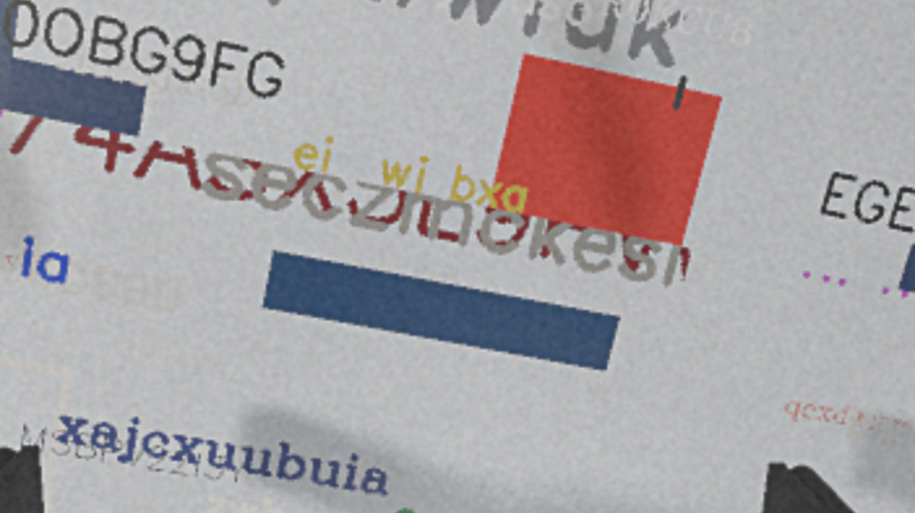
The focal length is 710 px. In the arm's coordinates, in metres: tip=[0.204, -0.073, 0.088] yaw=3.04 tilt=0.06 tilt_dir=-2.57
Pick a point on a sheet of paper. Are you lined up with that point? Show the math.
Sheet of paper: at (374, 128)
Going straight down, the gripper lands at: (394, 394)
Error right in the image ≈ -0.004 m
Error up in the image ≈ 0.042 m
Image right, in the arm's axes = (cos(yaw), sin(yaw)) = (cos(3.04), sin(3.04)) = (-0.995, 0.101)
Image up, in the arm's axes = (-sin(yaw), cos(yaw)) = (-0.101, -0.995)
Move = error right × image right + error up × image up = -0.004 × (-0.995, 0.101) + 0.042 × (-0.101, -0.995) = (0.000, -0.042) m
New position = tip + move = (0.204, -0.073) + (0.000, -0.042) = (0.204, -0.115) m
Distance to move = √(0.000² + (-0.042)²) = 0.042 m
Lined up (within 0.02 m)? 0.042 ≥ 0.02, so no
